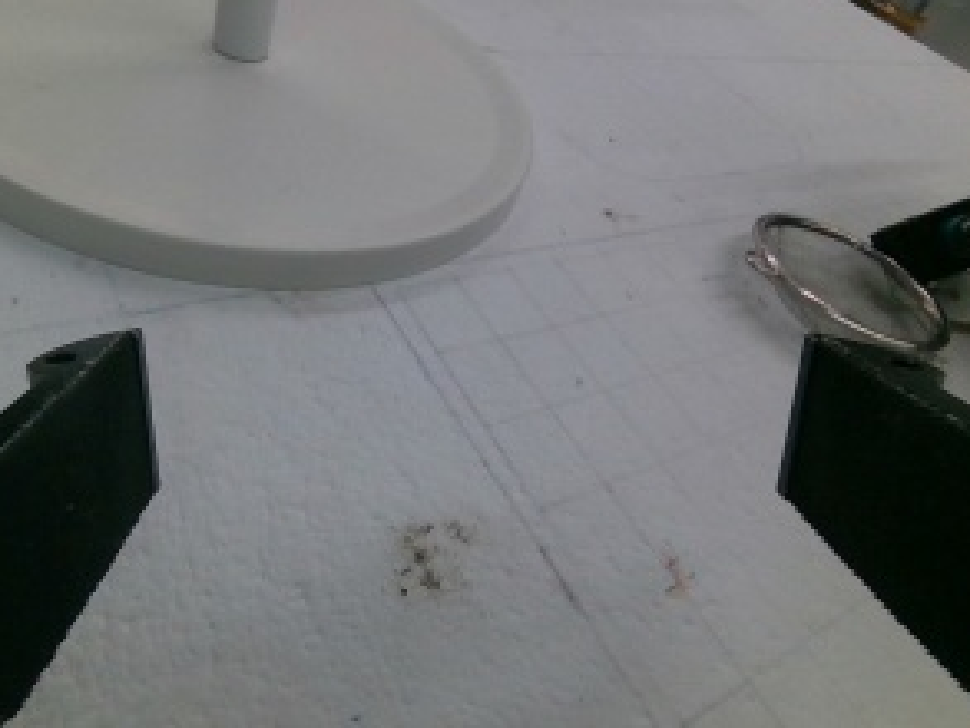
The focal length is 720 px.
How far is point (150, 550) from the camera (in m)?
0.130
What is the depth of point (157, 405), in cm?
15.2
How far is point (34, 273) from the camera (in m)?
0.168
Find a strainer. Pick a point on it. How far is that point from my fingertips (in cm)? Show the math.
Where the fingertips would meet: pixel (459, 378), depth ≈ 11.4 cm
Strainer: pixel (845, 282), depth ≈ 26.5 cm
Ahead = object depth − fingertip depth = 26.5 − 11.4 = 15.1 cm
Right of the fingertips ≈ 15.7 cm
Down from the fingertips ≈ -2.5 cm
Straight-line distance = √(ahead² + right² + down²) = √(15.1² + 15.7² + (-2.5)²) = 21.9 cm
